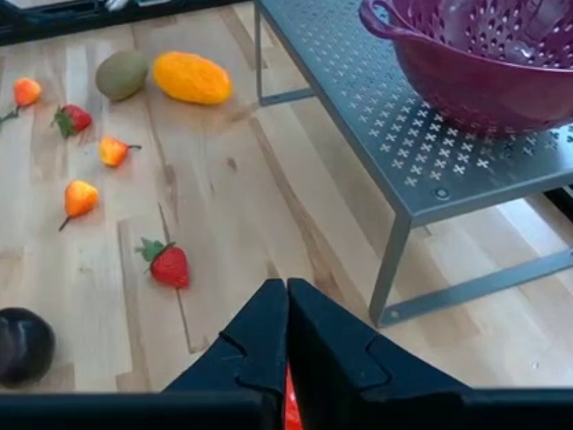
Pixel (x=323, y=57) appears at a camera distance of 361 millimeters.
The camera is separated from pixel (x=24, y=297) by 366 millimeters.
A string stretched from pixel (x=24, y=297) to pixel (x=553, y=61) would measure 441 millimeters.
